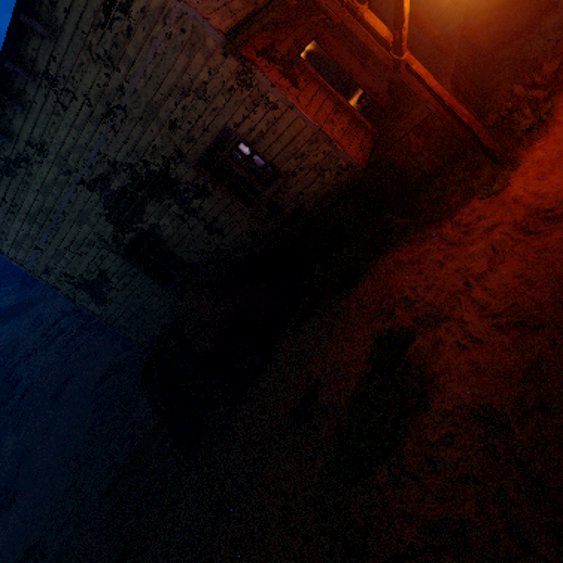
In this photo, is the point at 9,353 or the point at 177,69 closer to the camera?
the point at 177,69

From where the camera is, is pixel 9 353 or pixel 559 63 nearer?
pixel 559 63

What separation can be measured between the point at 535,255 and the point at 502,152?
2.20 meters

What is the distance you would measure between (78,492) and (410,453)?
43.7 ft

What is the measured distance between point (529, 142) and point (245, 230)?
20.5 ft

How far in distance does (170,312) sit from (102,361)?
9617mm

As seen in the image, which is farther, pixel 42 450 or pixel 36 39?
pixel 42 450

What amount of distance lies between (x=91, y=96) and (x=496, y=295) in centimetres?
845

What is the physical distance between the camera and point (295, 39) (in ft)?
29.7

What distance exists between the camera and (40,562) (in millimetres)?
13287

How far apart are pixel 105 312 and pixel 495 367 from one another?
42.1 ft

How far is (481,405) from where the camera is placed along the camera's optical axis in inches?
159

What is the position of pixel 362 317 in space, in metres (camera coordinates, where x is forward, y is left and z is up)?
(7.09, -1.25, -0.53)

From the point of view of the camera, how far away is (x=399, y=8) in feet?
16.5

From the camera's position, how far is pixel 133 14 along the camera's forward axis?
26.2 feet

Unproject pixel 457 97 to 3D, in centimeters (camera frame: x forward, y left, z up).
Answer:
(760, -305, 317)

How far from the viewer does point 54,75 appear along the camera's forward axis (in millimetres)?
9472

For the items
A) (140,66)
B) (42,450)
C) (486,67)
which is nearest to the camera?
(140,66)

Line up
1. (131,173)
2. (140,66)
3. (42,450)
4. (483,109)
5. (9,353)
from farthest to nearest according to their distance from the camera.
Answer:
(9,353) → (42,450) → (131,173) → (140,66) → (483,109)

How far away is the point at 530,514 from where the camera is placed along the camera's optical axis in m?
3.13

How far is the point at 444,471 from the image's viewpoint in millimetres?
3989

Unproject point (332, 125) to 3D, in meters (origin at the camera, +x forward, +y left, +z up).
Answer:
(8.47, -0.97, 2.87)

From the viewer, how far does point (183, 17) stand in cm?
769
